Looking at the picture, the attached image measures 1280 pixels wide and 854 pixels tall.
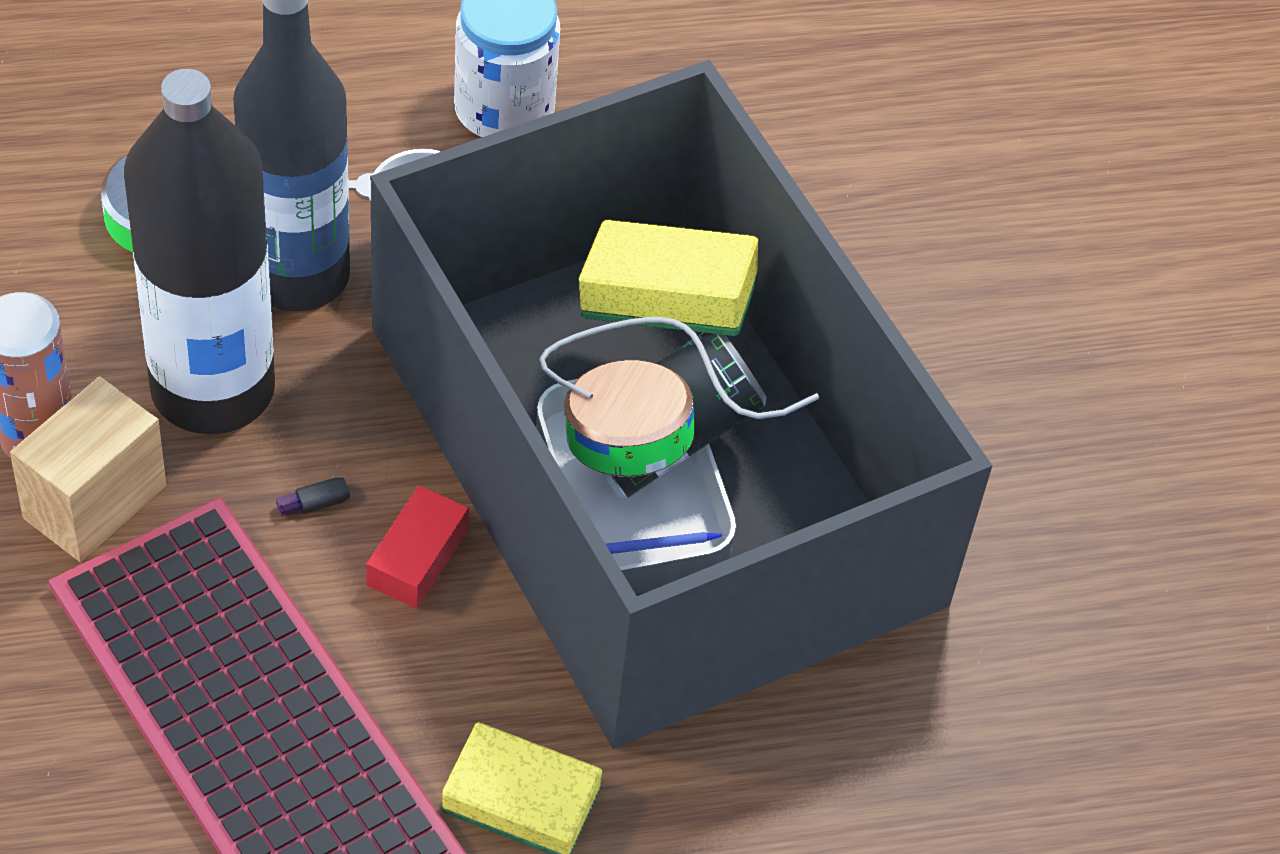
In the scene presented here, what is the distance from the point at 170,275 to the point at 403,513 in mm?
228

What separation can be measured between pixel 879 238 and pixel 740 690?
414 mm

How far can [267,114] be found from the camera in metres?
1.881

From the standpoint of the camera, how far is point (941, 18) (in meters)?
2.255

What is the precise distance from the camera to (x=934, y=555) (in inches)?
73.19

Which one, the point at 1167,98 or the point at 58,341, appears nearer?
the point at 58,341

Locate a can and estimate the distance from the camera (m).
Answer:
[29,366], 1.852 m

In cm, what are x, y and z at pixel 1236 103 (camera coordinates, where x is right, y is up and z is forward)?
(46.9, 25.4, 222.4)

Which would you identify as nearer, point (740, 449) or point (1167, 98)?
point (740, 449)

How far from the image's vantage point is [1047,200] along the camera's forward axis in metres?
2.152

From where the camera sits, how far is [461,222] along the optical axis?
1.973m

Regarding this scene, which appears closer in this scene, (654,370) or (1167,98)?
(654,370)

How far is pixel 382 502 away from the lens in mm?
1951

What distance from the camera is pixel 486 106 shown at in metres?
2.111

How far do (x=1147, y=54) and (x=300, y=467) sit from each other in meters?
0.771

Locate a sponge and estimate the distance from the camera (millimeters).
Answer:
[521, 790], 1799 millimeters

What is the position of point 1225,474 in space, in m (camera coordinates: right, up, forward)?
(0.417, -0.034, 2.015)

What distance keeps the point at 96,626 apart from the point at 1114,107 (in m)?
0.895

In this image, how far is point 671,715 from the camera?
6.086 ft
